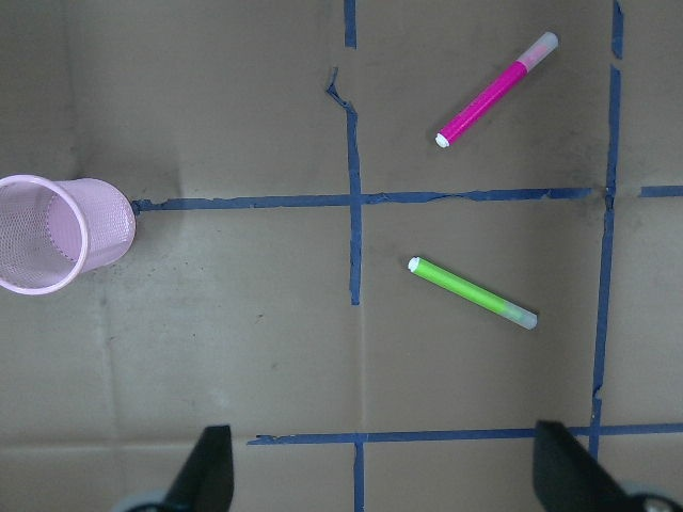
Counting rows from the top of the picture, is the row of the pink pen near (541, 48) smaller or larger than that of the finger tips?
Smaller.

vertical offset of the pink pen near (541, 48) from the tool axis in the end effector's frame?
21.4cm up.

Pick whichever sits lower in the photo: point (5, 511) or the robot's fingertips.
Point (5, 511).

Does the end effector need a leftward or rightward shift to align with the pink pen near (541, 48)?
Right.

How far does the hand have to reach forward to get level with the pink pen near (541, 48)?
About 28.9cm.

